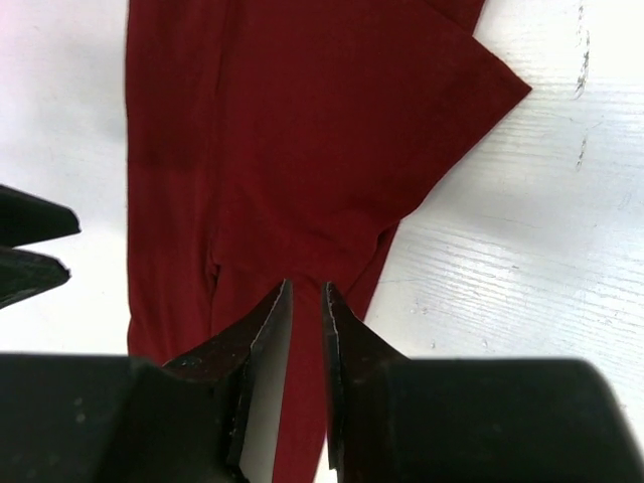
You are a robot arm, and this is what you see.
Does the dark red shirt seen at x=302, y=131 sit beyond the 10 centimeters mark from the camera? Yep
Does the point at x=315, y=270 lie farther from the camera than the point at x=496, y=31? Yep
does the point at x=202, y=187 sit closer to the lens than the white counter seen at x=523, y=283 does Nope
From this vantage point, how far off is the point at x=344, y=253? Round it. The camera is 24 centimeters from the point at x=344, y=253.
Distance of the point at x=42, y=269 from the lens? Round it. Close to 18 centimeters.
